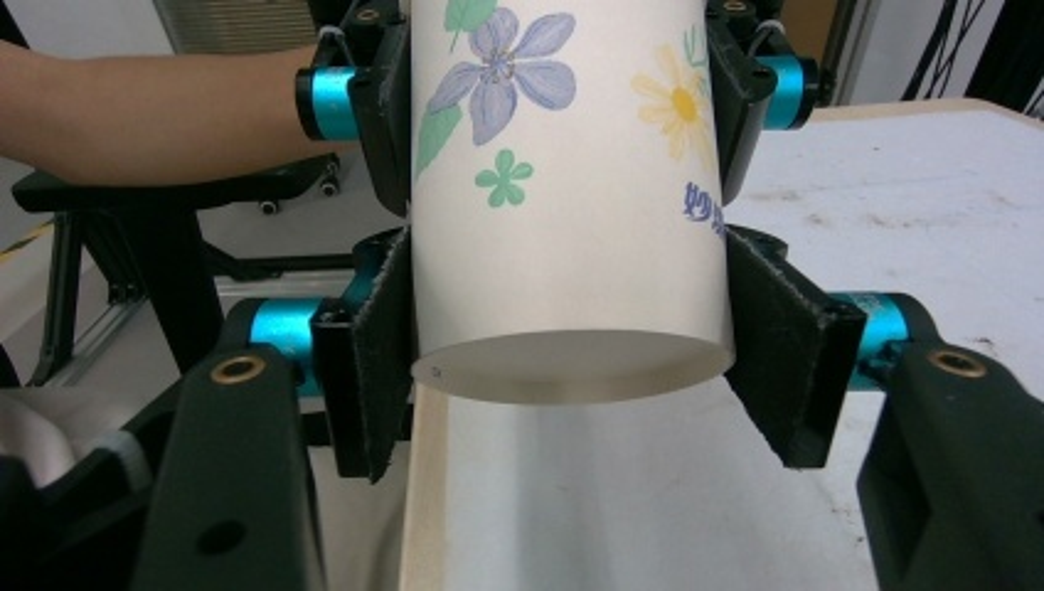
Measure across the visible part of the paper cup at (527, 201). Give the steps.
Physical span ≈ 4.9 cm
Opposite edges: (412, 203), (719, 198)
Span in the image = √((719 − 412)² + (203 − 198)²) = 307 px
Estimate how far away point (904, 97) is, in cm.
108.3
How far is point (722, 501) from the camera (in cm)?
19.9
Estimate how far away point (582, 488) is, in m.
0.207
